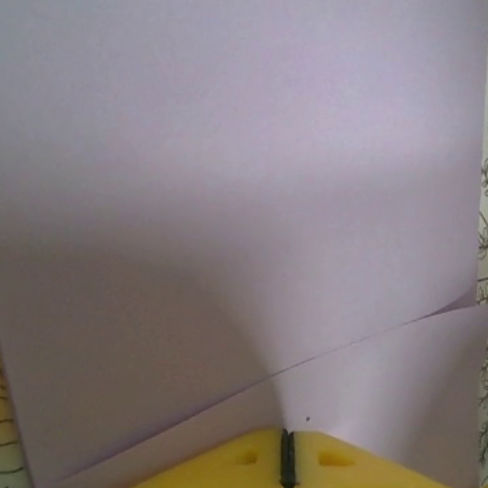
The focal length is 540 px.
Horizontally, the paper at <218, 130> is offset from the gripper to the left.
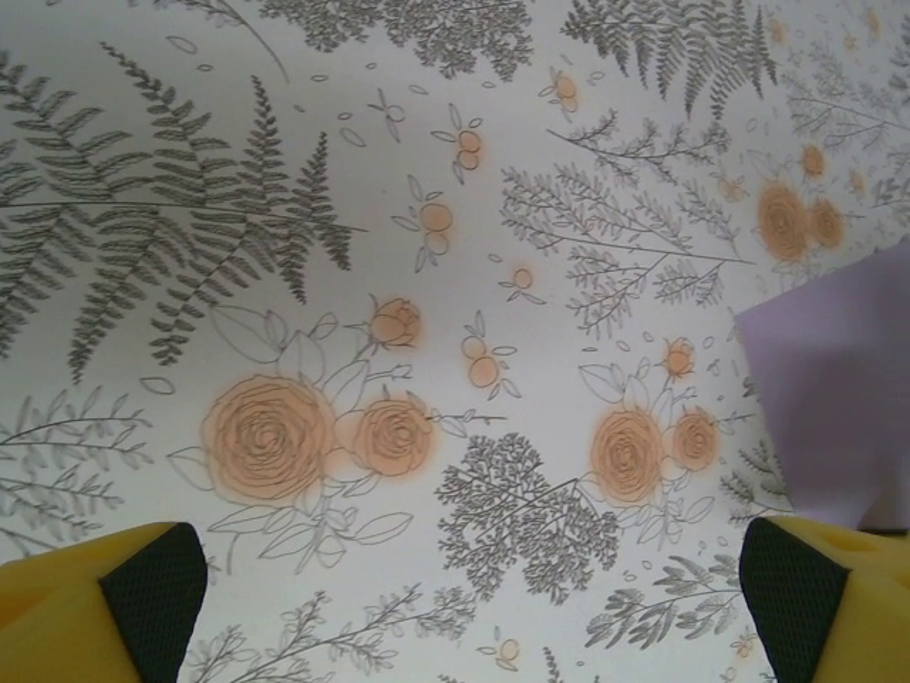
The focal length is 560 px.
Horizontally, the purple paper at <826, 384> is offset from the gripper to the right.
